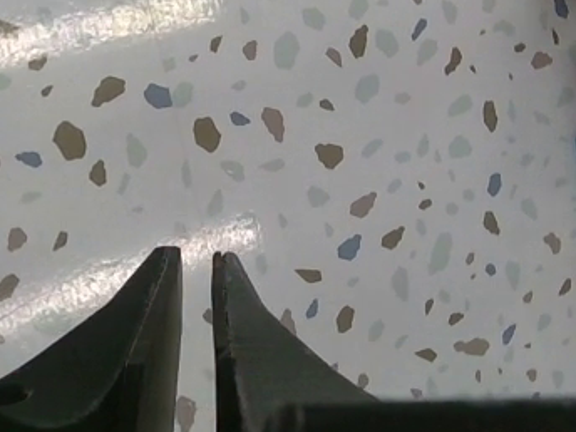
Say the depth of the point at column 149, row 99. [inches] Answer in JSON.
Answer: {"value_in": 12.6}
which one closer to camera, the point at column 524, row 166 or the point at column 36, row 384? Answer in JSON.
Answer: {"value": "point at column 36, row 384"}
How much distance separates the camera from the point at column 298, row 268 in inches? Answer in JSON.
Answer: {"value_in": 14.8}
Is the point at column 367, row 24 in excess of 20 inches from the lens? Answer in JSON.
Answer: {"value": false}
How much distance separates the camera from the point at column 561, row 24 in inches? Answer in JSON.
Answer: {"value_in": 18.2}
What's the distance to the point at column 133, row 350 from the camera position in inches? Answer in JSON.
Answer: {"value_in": 3.6}
